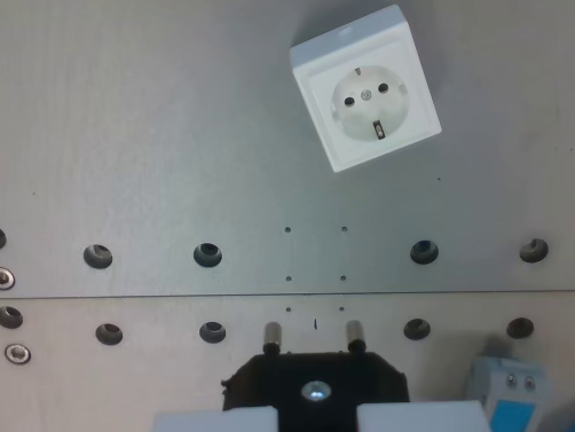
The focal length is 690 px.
Please compute the straight-line distance between the grey metal plate @ <115, 103> and the spot at pixel <408, 372>. Report lengths in centimeters. -> 27.2 centimeters
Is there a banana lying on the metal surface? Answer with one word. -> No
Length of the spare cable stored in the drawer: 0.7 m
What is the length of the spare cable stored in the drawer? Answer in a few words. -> 0.7 m
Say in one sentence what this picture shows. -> It shows a view down onto a metal work surface with holes, a white power socket lying on it and your gripper at the bottom edge.
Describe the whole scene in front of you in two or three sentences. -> A flat grey metal surface with rows of round holes fills the view, split by a horizontal seam. A white power socket in a square housing sits tilted on the upper part. Your black and pale gripper shows at the bottom edge, with a grey and blue object in the lower right corner.
i need the depth for the white socket @ <363, 89>
Report lengths in centimeters. -> 36.9 centimeters
